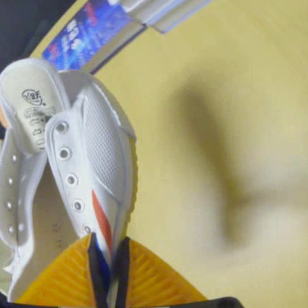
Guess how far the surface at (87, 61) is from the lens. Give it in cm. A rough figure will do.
It's roughly 40 cm from the lens.
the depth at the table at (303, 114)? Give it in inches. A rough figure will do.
About 9 in.
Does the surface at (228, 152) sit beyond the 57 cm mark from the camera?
No.
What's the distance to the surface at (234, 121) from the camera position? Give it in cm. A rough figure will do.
The camera is 29 cm from the surface at (234, 121).
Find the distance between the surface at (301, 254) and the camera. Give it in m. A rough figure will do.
Close to 0.22 m.
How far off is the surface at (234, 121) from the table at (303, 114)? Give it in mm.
It's about 86 mm.
